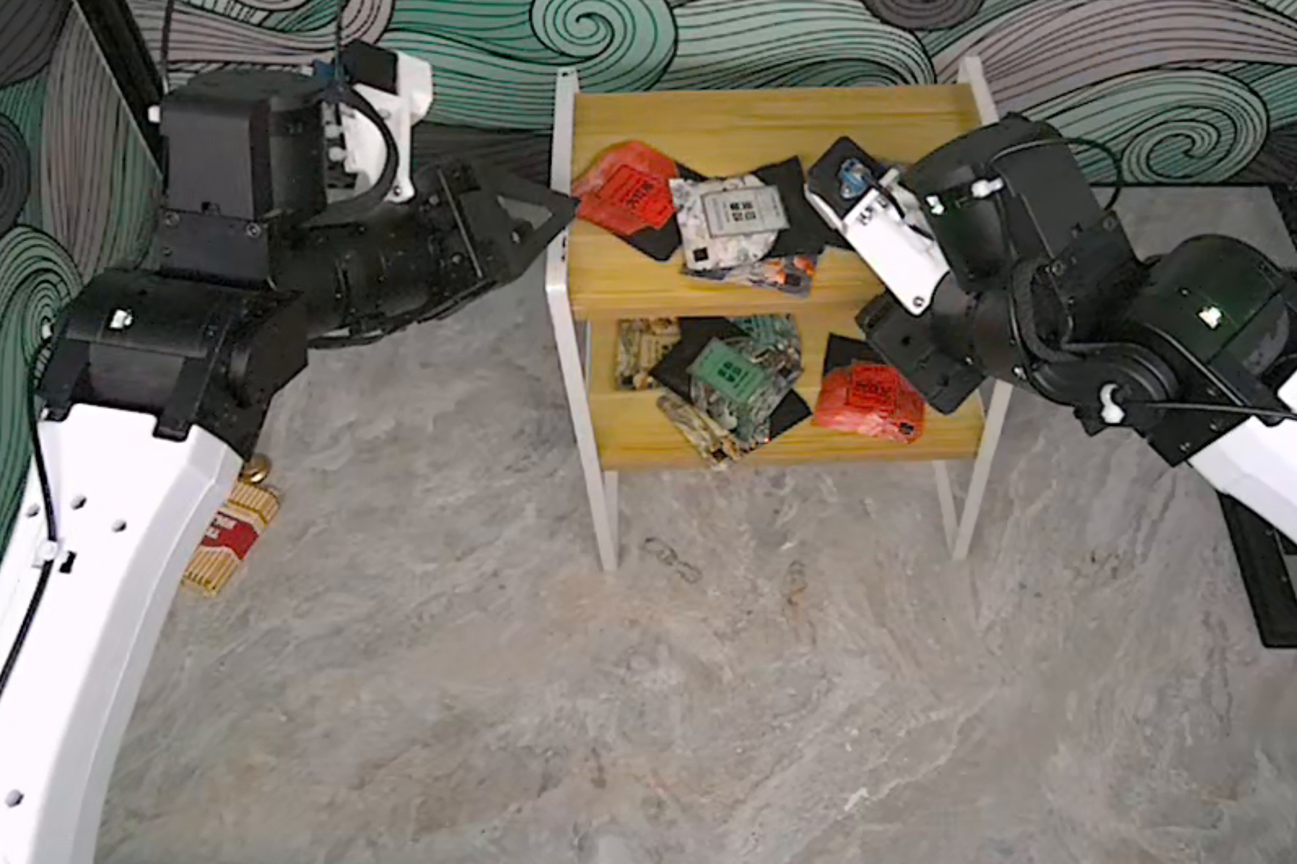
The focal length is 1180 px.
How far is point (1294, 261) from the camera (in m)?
1.193
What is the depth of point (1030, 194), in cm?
48.5
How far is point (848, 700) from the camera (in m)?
0.894
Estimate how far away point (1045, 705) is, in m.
0.891
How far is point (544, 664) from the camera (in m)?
0.910
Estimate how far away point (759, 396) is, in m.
0.863
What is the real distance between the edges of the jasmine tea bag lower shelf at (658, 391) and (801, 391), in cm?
10.6
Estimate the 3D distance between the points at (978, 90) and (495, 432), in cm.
51.7
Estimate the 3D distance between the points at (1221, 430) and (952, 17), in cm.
75.3
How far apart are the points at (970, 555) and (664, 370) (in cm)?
30.3
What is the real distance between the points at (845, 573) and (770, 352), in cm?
20.5
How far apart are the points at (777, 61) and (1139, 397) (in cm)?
76.5
